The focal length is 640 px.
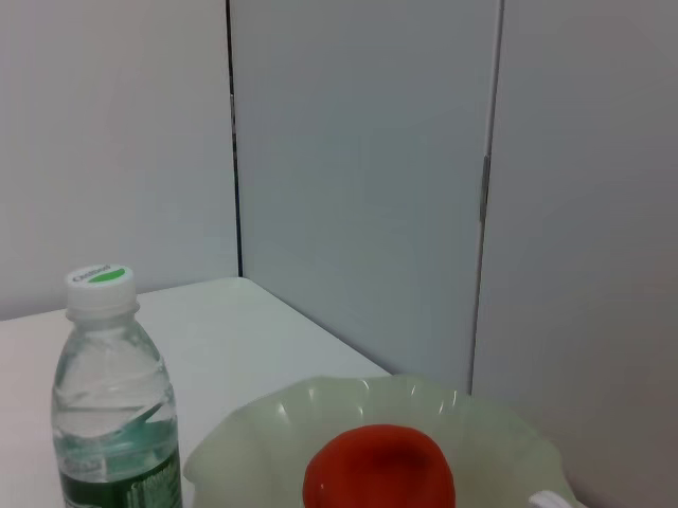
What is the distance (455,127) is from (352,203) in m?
0.154

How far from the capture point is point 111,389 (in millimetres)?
303

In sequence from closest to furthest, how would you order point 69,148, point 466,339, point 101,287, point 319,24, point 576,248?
1. point 101,287
2. point 576,248
3. point 466,339
4. point 319,24
5. point 69,148

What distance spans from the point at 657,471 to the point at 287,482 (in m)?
0.224

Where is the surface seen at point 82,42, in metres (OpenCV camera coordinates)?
(-0.269, -0.217, 0.659)

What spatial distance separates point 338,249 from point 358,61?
17.9 cm

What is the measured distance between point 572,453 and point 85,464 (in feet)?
1.005

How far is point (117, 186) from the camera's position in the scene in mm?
721

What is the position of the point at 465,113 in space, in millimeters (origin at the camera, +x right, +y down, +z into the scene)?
(84, -100, 454)

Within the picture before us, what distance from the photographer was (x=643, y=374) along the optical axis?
0.381 metres

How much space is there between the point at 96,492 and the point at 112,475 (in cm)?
1.2

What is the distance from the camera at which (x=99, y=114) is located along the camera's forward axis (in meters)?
0.688

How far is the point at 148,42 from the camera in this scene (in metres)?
0.688

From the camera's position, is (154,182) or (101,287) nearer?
(101,287)

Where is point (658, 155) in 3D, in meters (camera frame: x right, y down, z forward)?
(0.167, -0.054, 0.346)

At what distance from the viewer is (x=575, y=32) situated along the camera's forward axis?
1.218 feet

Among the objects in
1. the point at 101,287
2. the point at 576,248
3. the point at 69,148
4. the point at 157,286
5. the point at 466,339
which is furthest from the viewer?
the point at 157,286

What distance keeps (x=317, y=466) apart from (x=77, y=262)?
0.473m

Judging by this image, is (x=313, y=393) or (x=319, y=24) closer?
(x=313, y=393)

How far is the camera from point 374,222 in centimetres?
56.9

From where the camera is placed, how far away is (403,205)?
1.746ft

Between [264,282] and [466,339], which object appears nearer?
[466,339]

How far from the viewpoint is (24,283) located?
2.321 feet
